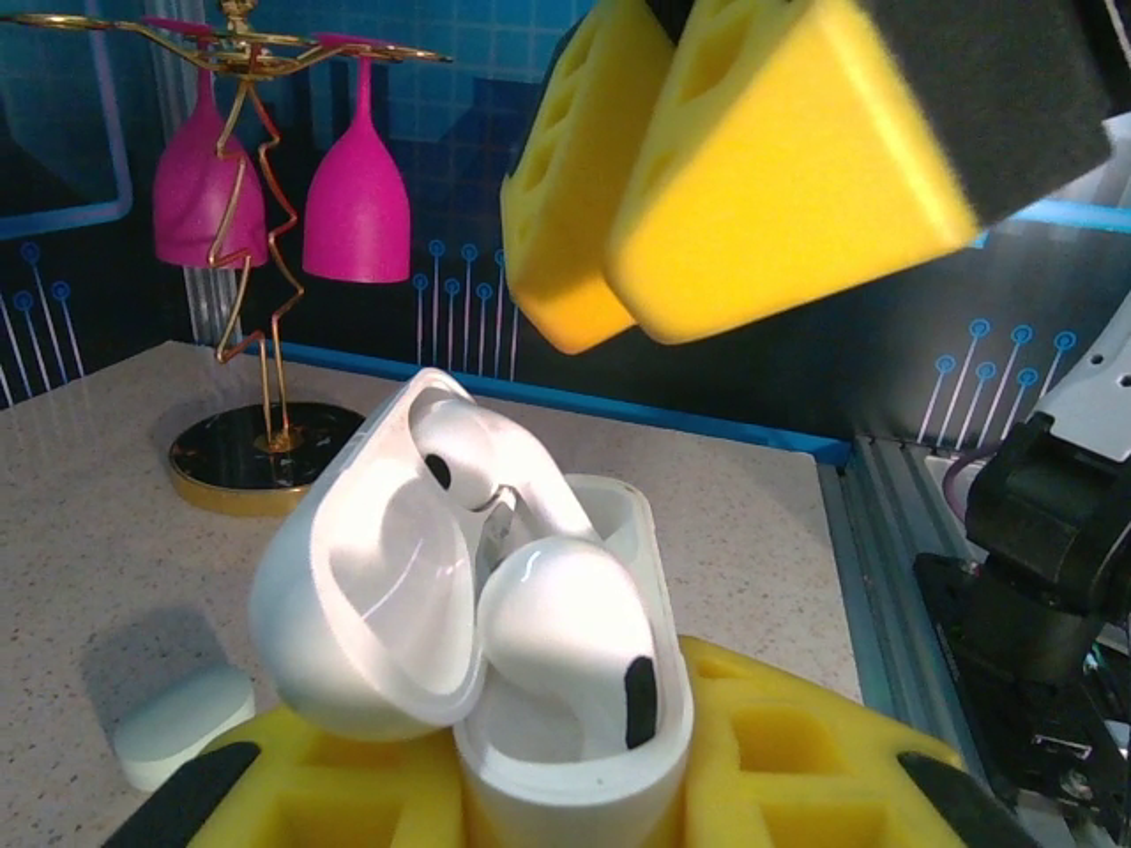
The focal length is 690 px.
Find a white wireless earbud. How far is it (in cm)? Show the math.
Location: (562, 619)
Endpoints: (503, 564), (656, 714)
Size in pixels = √((656 − 503)² + (714 − 564)²) = 214 px
Physical size ≈ 1.8 cm
Distance = focal length × physical size ÷ size in pixels = 690 × 1.8 ÷ 214 = 5.8 cm
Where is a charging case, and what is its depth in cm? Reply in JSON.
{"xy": [363, 590], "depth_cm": 5.5}
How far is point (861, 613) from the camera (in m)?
0.466
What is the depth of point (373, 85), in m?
0.671
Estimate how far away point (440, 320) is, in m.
0.756
